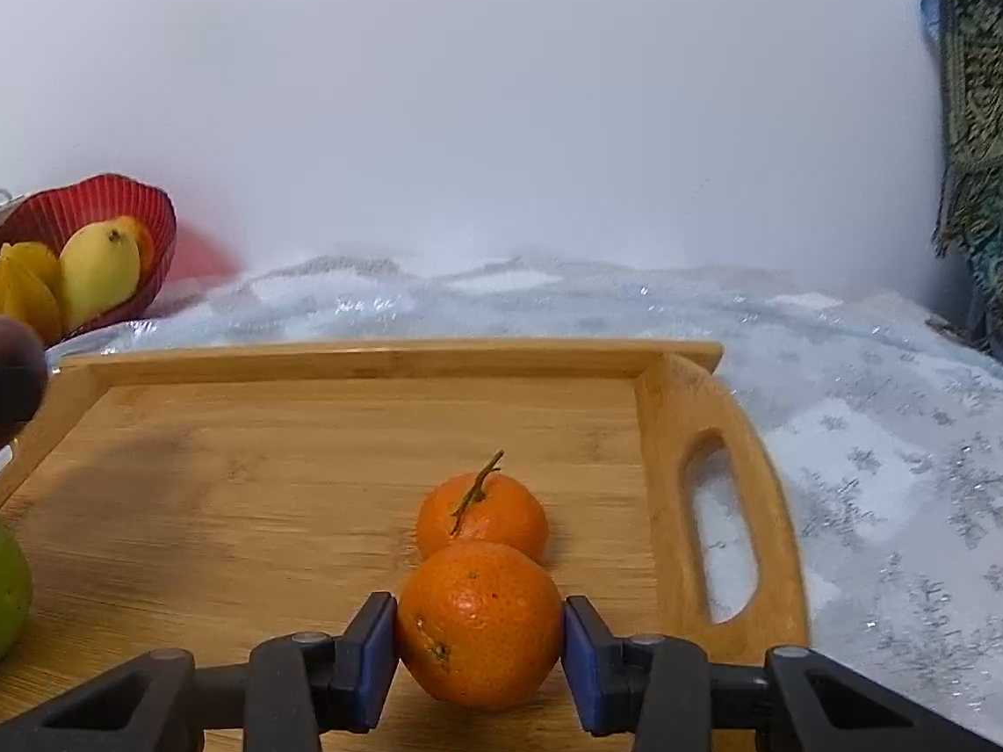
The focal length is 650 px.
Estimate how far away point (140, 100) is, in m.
0.521
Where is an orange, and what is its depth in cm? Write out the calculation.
Pixel: (479, 620)
Endpoints: (479, 541), (479, 706)
Span in pixels = 706 - 541 = 165 px
Actual span ~ 3.4 cm
Distance = focal length * actual span / span in pixels = 650 * 3.4 / 165 = 13.4 cm
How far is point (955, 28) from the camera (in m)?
0.361
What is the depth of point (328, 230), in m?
0.592
